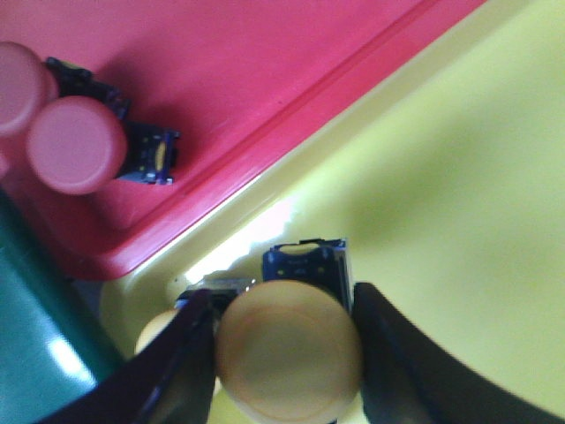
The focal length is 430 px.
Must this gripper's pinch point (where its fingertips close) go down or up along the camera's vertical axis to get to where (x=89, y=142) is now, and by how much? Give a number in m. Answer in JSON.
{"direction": "up", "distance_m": 0.055}

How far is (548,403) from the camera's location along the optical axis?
232mm

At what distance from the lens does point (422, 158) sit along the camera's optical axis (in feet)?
0.768

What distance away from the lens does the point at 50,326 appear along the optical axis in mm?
185

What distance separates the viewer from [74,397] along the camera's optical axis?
0.183 meters

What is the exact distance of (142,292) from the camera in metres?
0.232

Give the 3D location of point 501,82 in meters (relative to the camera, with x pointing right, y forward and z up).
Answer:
(0.116, 0.229, 0.062)

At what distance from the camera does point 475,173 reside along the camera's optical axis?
0.232 meters

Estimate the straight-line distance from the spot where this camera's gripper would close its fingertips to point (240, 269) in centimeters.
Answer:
13.1

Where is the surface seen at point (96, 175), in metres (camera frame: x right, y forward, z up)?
(-0.072, 0.172, 0.010)

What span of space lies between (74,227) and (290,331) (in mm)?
176

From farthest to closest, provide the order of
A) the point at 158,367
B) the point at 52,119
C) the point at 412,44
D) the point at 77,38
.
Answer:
1. the point at 77,38
2. the point at 412,44
3. the point at 52,119
4. the point at 158,367

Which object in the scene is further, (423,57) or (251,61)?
(251,61)

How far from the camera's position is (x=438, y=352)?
3.15 inches

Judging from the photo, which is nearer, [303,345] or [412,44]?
[303,345]

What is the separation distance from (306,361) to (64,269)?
0.167m

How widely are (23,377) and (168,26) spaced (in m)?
0.188

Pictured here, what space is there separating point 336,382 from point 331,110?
0.467 ft

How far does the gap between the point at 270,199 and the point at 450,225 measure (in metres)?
0.098

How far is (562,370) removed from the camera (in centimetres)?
23.1

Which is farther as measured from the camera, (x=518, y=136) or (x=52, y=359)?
(x=518, y=136)

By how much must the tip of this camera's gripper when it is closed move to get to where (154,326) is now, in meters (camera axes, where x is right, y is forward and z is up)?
(-0.052, 0.056, -0.017)

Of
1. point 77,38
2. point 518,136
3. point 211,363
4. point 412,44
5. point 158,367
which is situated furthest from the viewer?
point 77,38

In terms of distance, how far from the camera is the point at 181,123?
0.245 meters

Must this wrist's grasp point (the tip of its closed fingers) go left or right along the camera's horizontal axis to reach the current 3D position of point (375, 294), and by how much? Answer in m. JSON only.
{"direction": "right", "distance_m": 0.020}

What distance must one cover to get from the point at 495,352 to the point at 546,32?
0.170 meters

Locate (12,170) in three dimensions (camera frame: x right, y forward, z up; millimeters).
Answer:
(-137, 224, 16)
